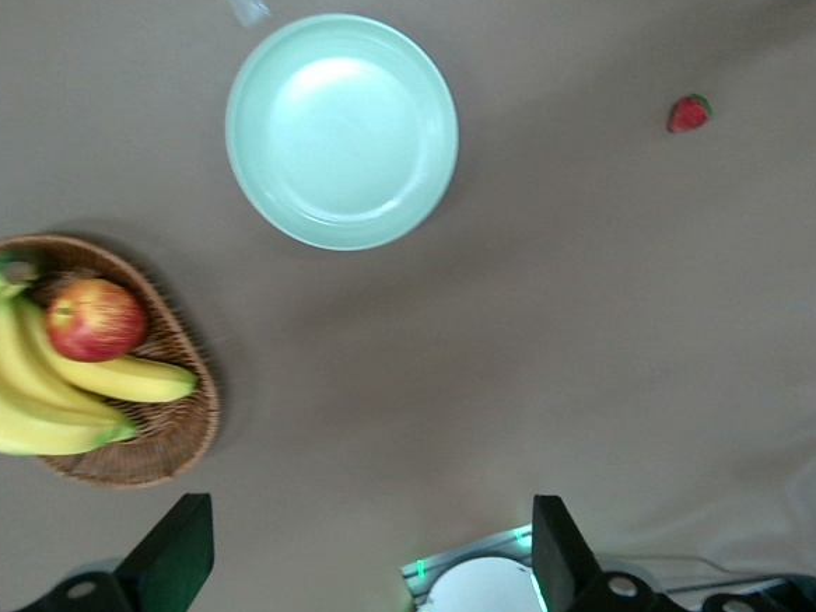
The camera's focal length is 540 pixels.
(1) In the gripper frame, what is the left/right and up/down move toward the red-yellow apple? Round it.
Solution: Lining up the fingers on the red-yellow apple means moving them 26 centimeters to the left and 2 centimeters up.
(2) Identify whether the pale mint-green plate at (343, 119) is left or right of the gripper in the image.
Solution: Relative to the gripper, the pale mint-green plate is on the left.
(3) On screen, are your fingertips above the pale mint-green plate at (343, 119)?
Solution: No.
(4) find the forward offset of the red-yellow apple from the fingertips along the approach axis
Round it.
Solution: The axial distance from the jaws to the red-yellow apple is 30 centimeters.
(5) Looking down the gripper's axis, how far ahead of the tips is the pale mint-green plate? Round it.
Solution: The axial distance from the jaws to the pale mint-green plate is 34 centimeters.
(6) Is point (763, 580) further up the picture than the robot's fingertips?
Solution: No.
